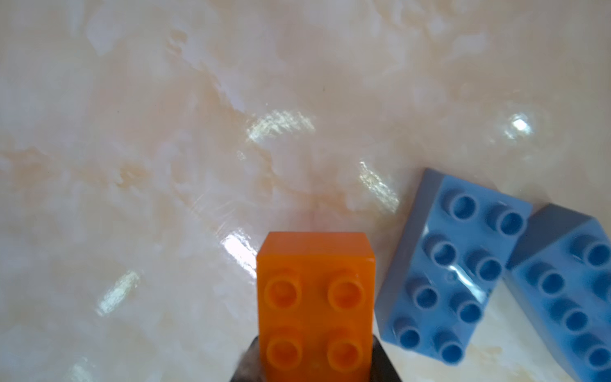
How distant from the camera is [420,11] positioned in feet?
0.34

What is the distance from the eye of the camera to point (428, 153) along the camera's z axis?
0.11 metres

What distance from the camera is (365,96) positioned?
0.360 feet

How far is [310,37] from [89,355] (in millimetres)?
179

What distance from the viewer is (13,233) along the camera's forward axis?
0.434ft

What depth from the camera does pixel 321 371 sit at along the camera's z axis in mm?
69

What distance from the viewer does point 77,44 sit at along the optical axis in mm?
116

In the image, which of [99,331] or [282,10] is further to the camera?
[99,331]

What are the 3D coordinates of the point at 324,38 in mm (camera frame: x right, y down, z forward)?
(7, -54, 108)

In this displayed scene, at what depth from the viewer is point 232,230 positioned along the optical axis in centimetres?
12.3

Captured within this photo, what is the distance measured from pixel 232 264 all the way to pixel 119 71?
89 mm

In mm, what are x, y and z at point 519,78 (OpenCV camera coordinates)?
(81, -39, 105)

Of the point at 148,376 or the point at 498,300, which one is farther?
the point at 148,376

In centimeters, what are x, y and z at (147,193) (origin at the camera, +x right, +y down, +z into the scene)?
(-7.0, 0.1, 12.3)

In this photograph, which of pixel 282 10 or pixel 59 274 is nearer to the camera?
pixel 282 10

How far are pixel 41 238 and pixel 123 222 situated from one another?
0.04 meters

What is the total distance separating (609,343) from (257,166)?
0.489 ft

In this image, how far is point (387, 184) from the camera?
0.12 metres

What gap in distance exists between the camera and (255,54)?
11.1cm

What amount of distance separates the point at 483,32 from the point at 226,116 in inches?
4.05

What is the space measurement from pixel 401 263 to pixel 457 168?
0.141ft
